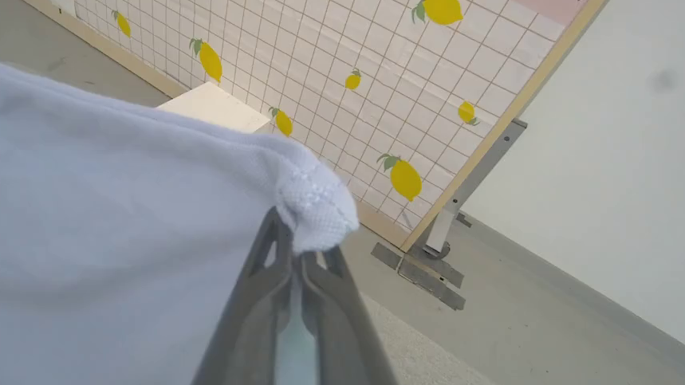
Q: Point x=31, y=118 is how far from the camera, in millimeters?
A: 142 mm
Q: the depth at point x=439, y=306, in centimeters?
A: 95.0 cm
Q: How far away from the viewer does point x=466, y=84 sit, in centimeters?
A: 74.1 cm
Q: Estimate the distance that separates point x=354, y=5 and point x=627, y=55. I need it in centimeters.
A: 49.8 cm
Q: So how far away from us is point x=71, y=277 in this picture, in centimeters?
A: 15.4 cm
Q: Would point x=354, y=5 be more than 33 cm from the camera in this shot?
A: yes
